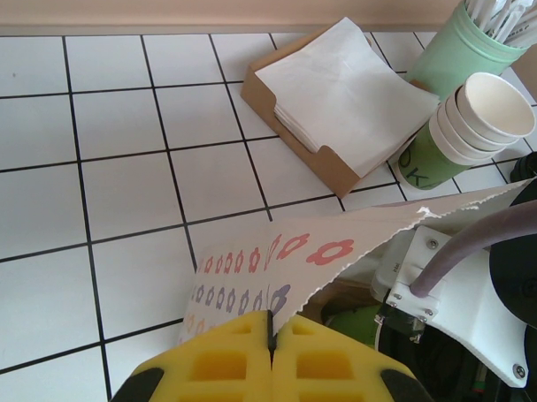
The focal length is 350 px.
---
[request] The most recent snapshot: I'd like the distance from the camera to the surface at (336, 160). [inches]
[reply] ~16.5 inches
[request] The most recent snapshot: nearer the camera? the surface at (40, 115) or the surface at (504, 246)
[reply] The surface at (504, 246)
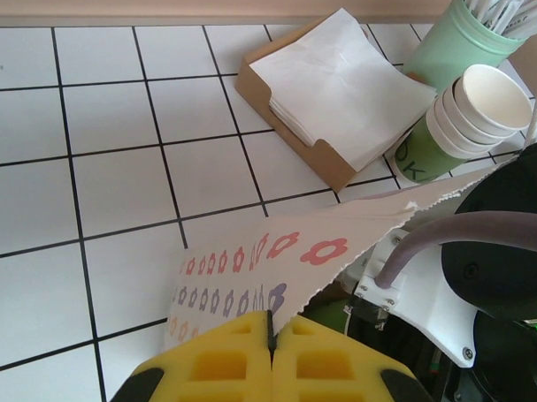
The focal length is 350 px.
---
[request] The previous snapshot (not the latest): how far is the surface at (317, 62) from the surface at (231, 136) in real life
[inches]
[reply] ~6.5 inches
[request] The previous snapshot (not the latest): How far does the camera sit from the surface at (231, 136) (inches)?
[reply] ~18.1 inches
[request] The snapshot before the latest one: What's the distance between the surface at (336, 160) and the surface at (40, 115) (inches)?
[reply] ~13.9 inches
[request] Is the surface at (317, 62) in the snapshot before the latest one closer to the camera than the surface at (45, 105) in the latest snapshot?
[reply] No
